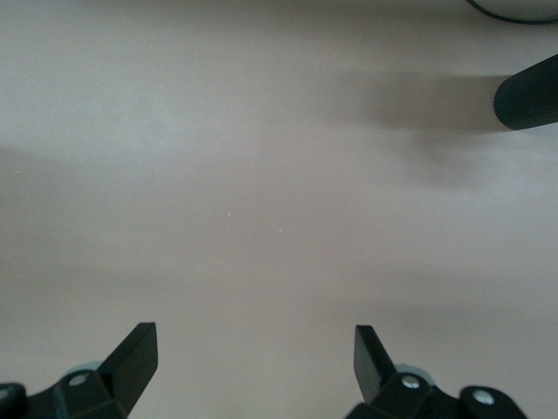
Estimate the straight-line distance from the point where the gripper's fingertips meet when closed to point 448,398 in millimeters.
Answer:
87

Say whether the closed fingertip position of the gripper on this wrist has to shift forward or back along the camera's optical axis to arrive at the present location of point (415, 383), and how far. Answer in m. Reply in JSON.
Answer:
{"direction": "back", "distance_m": 0.062}

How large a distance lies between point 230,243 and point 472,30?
568 mm

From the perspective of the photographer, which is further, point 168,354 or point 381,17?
point 168,354

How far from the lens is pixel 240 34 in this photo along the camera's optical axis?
59.4 cm

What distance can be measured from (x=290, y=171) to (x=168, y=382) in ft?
1.58

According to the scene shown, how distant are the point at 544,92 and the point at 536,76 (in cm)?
3.6

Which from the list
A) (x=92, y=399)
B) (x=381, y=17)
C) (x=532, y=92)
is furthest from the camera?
(x=381, y=17)

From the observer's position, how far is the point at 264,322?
645 millimetres

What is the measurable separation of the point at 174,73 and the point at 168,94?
3.9 centimetres

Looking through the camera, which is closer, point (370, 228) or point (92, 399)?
point (92, 399)

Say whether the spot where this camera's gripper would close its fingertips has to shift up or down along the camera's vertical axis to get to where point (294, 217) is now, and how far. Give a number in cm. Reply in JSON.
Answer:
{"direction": "up", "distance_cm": 4.7}

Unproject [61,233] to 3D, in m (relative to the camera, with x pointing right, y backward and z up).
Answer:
(-0.424, -0.645, -0.044)

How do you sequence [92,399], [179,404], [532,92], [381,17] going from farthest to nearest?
[179,404] → [381,17] → [532,92] → [92,399]

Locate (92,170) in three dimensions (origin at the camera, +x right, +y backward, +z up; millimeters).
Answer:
(-354, -630, 76)

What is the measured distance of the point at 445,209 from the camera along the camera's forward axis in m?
0.61

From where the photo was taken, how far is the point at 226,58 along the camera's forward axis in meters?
0.60

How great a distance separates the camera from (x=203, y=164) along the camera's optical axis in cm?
62.0

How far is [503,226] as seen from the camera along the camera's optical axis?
23.93 inches

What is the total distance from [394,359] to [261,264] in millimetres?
313

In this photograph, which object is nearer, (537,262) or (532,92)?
(532,92)

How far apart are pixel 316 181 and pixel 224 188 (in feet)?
0.55

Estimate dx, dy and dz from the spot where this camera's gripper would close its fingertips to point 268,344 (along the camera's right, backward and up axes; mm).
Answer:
(-13, -486, -198)

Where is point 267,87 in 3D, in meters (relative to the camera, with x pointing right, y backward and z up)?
(-0.025, -0.601, 0.220)

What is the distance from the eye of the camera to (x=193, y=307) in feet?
2.13

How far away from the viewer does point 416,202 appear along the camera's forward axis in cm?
61.0

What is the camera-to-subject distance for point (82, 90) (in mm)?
616
